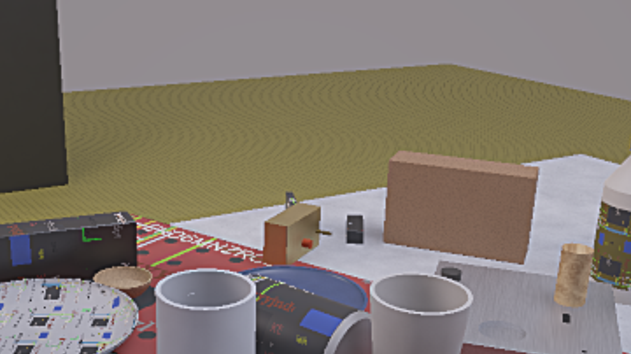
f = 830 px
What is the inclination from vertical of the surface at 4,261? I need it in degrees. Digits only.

0

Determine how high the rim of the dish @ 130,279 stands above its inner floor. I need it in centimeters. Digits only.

1.1

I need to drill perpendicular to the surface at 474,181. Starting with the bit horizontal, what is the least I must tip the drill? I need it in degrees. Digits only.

0

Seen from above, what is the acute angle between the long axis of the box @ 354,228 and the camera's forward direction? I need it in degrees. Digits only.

1

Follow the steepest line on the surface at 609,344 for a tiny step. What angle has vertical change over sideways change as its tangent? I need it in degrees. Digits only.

0

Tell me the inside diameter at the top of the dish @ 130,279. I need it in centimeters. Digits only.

5.2

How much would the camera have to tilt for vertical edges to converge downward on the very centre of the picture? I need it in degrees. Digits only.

74

